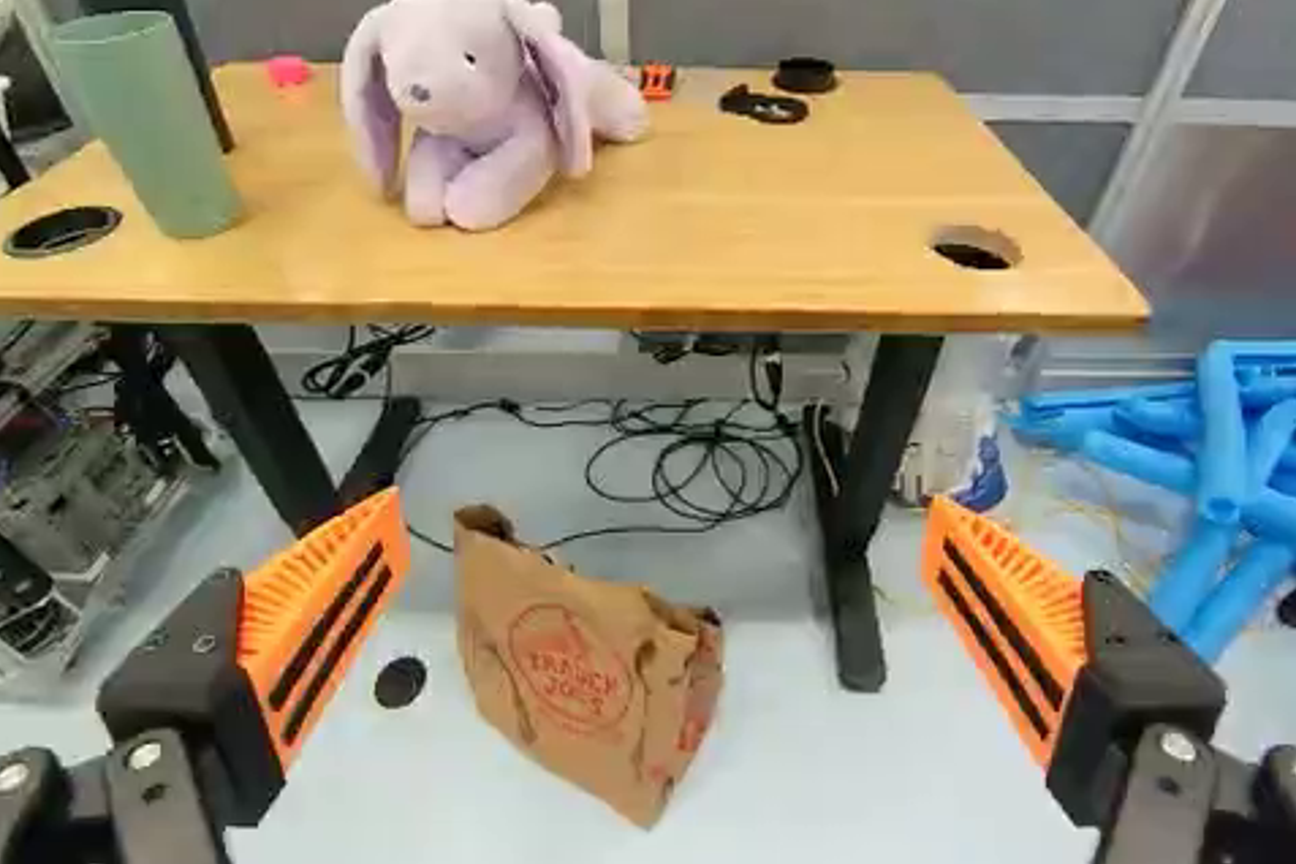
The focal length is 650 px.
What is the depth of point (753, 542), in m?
1.173
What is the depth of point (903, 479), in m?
1.188
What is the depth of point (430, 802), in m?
0.852
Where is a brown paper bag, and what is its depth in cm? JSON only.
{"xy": [599, 675], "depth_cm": 78.5}
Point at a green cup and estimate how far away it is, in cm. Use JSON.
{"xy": [126, 72], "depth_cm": 46.7}
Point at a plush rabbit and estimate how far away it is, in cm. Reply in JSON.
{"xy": [460, 58], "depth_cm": 50.0}
